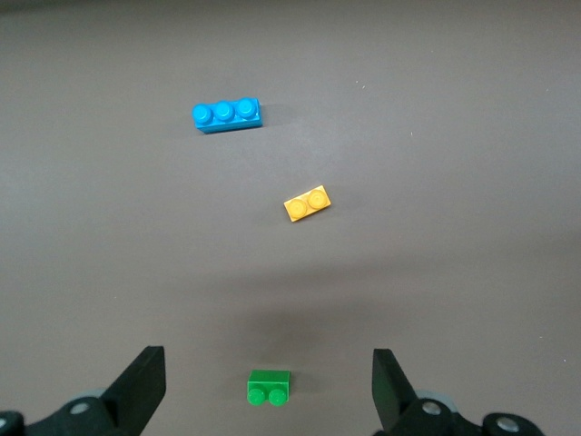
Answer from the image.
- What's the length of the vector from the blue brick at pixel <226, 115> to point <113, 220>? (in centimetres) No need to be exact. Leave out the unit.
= 25
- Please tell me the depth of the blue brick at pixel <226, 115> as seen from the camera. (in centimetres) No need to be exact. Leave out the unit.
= 49
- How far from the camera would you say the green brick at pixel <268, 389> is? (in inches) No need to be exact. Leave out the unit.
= 21
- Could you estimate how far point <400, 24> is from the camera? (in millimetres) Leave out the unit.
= 523
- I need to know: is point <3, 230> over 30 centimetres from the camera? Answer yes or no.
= yes
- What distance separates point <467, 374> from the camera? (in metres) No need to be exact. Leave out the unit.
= 0.56
